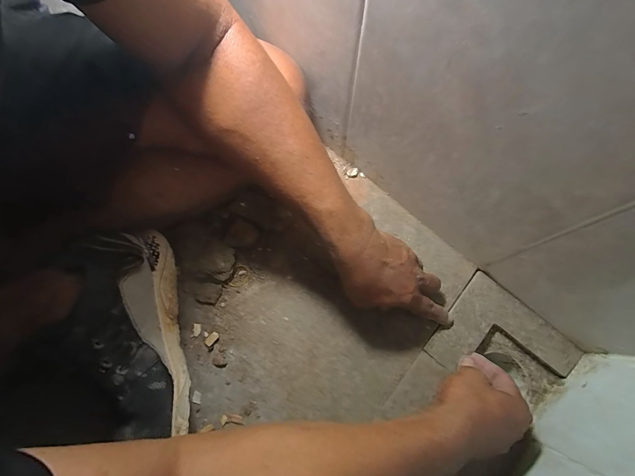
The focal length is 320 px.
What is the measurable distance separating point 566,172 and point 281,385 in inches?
14.43

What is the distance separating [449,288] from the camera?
43.4 centimetres

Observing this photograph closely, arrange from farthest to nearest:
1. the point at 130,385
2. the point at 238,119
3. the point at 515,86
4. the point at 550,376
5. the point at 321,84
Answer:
the point at 550,376 > the point at 321,84 > the point at 130,385 > the point at 238,119 > the point at 515,86

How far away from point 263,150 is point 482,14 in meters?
0.187

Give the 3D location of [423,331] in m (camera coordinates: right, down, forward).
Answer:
(0.139, 0.123, 0.417)

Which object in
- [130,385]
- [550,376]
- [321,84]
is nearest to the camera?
[130,385]

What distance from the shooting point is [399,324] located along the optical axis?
0.419 metres

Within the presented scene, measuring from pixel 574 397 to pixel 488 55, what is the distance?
0.397 m

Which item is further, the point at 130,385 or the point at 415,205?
the point at 415,205

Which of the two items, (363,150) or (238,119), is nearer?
(238,119)

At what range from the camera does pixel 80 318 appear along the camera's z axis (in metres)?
0.311

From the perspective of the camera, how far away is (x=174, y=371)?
1.107ft

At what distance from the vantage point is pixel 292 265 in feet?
1.442

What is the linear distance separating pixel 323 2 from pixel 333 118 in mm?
143

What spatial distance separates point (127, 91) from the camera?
0.335m

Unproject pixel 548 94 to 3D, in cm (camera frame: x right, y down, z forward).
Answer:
(15.3, -9.5, 20.9)

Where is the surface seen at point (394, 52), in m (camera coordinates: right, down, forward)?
(0.066, -0.159, 0.272)

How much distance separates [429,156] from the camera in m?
0.339

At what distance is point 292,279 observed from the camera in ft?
1.424

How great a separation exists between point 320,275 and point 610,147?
0.317 meters

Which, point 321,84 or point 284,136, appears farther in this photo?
point 321,84

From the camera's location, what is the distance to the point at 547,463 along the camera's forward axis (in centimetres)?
33.9

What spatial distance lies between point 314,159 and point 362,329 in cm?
23.4
